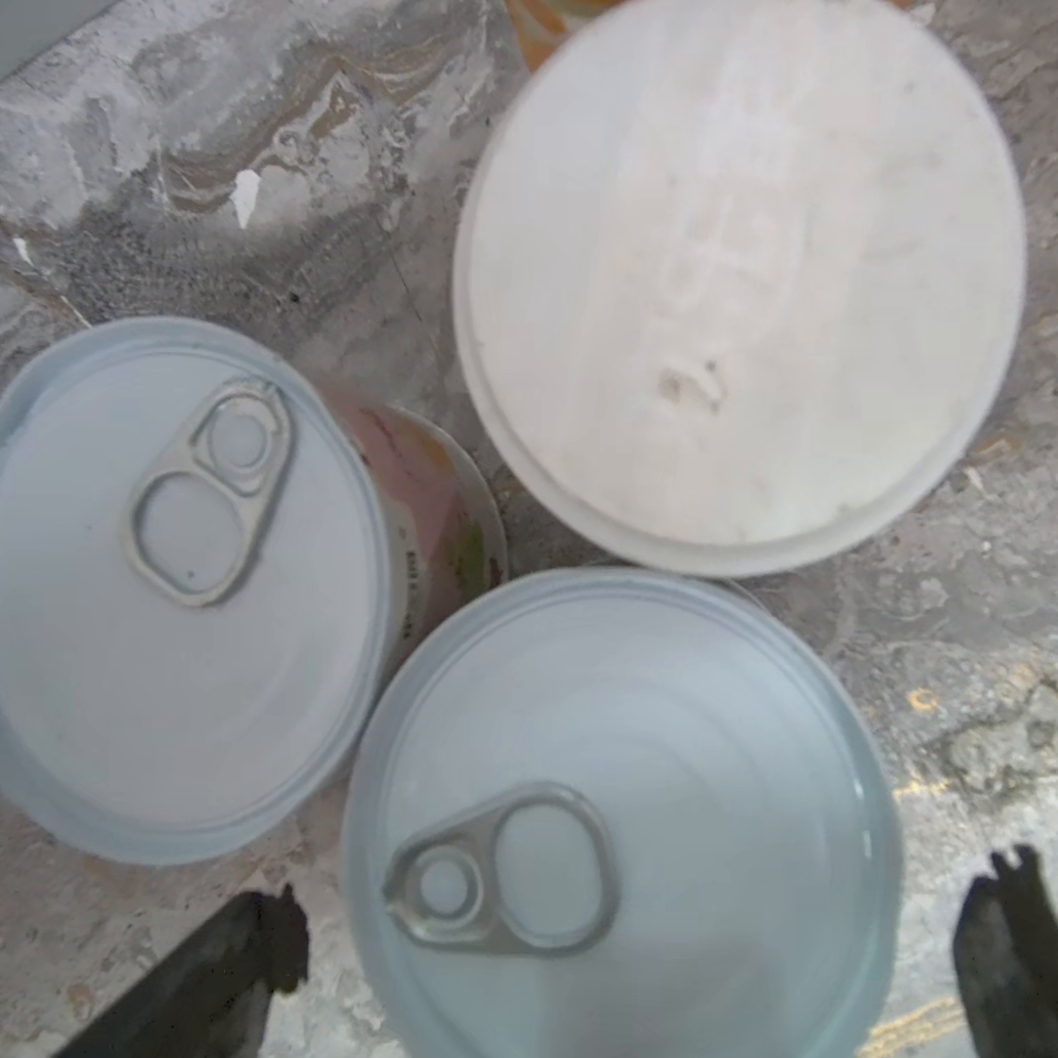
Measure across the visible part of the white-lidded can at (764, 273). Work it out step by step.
Actual span ≈ 6.5 cm
Edges: (452, 273), (1025, 273)
Span in the image = 1025 − 452 = 573 px
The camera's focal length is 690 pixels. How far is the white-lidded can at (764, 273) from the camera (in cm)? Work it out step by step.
Depth = focal length × actual span ÷ span in the image = 690 × 6.5 ÷ 573 = 7.8 cm
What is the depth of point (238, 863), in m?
0.166
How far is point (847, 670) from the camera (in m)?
0.148
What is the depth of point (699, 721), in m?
0.092
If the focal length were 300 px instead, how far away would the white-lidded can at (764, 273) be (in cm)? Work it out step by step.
Depth = focal length × actual span ÷ span in the image = 300 × 6.5 ÷ 573 = 3.4 cm
